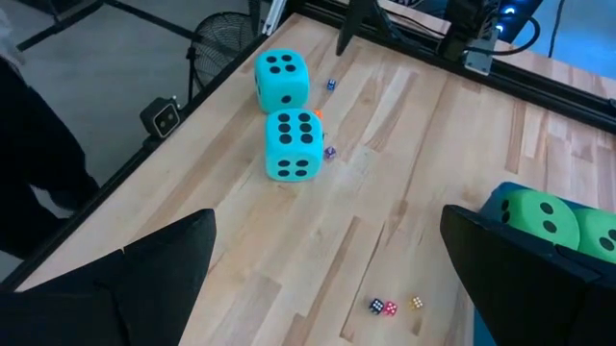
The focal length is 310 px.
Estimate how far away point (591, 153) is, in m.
0.572
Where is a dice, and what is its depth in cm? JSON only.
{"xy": [377, 306], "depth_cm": 38.5}
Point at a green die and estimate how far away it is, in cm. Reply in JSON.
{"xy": [537, 212], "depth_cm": 39.3}
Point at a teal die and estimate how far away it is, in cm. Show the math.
Location: (294, 128)
Opposite edges: (294, 109), (294, 181)
Size in pixels = 181 − 109 = 72 px
Real size ≈ 10.5 cm
Distance from the camera = focal length × real size ÷ size in pixels = 310 × 10.5 ÷ 72 = 45.2 cm
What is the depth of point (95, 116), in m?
1.580
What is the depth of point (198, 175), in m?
0.471
